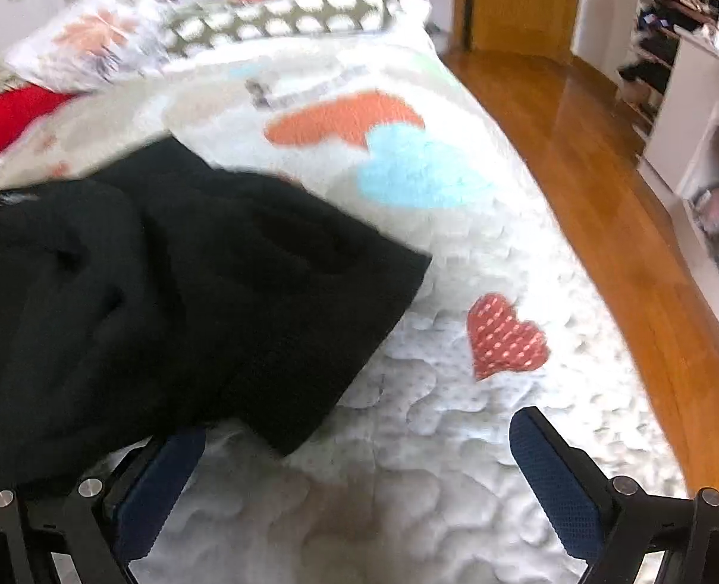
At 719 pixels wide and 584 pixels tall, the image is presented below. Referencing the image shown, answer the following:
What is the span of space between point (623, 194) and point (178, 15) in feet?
4.66

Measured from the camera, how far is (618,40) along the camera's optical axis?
58.99 inches

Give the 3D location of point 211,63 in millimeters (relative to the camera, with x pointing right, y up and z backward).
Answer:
(-230, 360, -459)

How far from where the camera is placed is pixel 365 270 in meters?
0.16

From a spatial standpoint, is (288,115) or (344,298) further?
(288,115)

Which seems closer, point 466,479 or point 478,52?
point 466,479

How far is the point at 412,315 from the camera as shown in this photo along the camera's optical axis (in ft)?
0.53

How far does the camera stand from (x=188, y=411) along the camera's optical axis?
0.12 metres

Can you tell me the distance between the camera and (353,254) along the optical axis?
0.17m

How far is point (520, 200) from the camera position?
0.23m

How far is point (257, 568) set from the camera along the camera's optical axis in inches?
3.73

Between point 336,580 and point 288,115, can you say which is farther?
point 288,115

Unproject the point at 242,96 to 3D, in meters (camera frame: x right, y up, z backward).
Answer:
(-0.118, 0.199, -0.321)

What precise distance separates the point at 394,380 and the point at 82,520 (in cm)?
11.9

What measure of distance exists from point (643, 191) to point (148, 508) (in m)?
1.60

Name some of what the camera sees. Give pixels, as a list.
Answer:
- pants [140,298]

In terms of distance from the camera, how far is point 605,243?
2.979 feet

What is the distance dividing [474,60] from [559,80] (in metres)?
0.56
